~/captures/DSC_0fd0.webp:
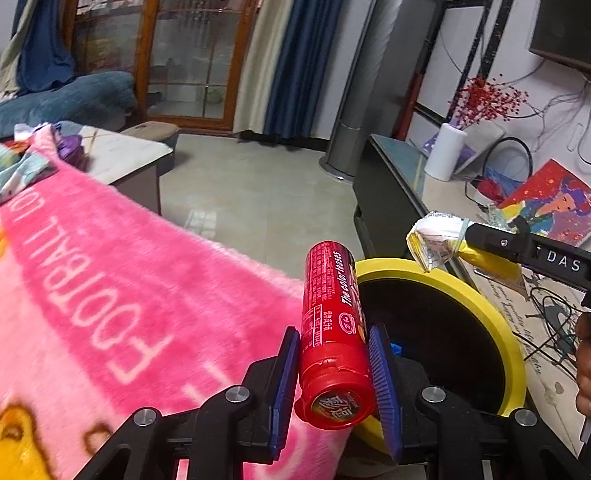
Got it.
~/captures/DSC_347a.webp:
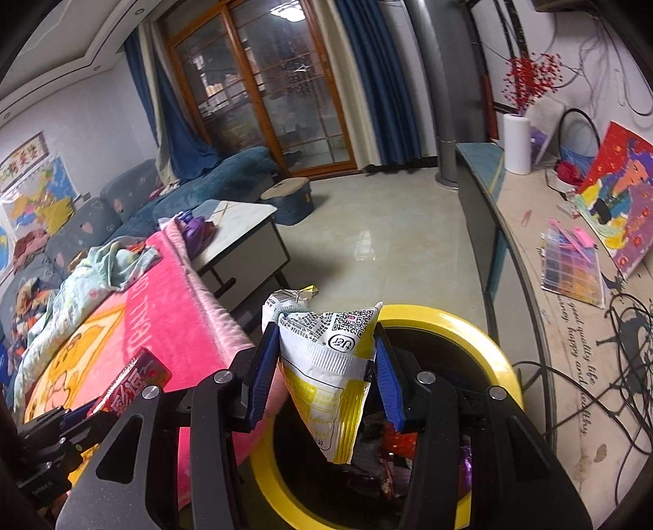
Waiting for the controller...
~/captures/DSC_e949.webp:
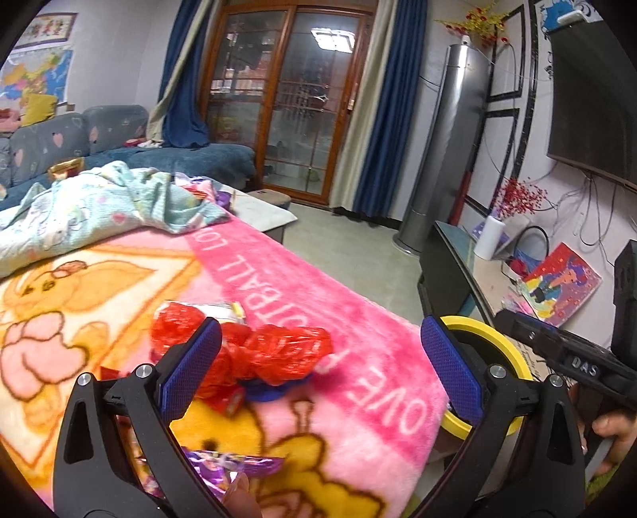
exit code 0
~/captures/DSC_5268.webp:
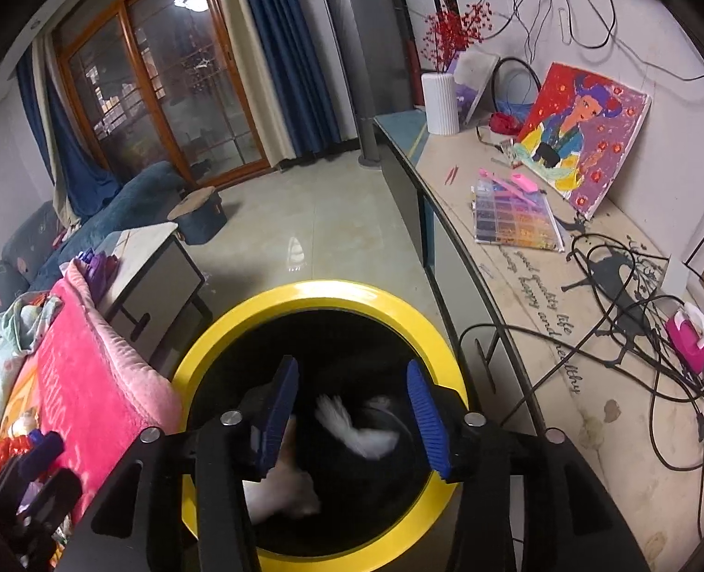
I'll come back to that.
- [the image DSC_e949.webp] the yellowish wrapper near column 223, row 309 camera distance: 25 cm.
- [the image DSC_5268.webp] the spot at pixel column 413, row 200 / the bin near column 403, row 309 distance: 52 cm.
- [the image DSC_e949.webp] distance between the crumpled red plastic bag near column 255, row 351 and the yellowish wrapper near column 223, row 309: 9 cm.
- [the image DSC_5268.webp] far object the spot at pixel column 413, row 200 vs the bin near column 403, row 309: The spot at pixel column 413, row 200.
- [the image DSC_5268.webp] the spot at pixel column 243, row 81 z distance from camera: 138 cm.
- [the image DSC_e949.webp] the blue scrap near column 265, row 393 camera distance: 20 cm.
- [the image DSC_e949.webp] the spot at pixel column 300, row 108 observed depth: 218 cm.
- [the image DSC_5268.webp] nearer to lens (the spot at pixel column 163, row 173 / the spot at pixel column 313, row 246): The spot at pixel column 313, row 246.
